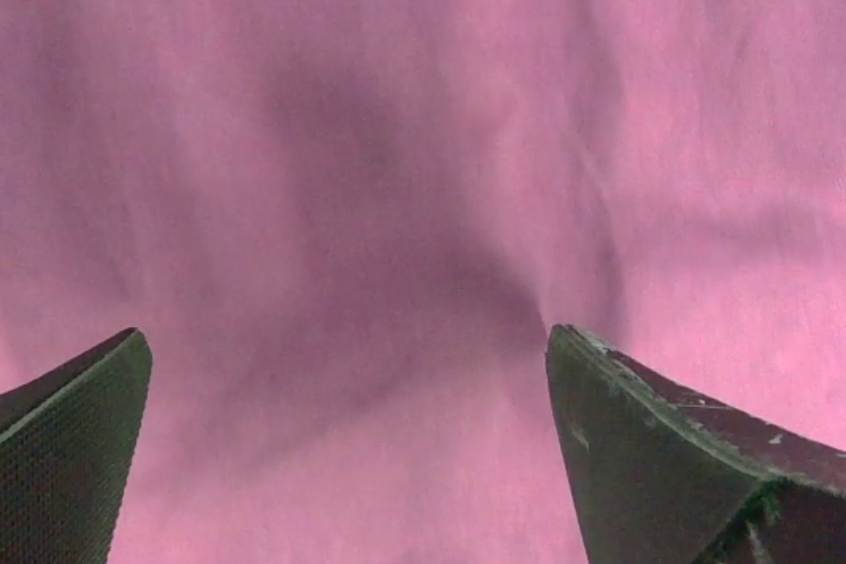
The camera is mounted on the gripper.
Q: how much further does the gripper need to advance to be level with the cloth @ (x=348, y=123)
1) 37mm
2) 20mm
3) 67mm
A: 1)
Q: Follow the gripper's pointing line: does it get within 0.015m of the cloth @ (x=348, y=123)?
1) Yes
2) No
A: 2)
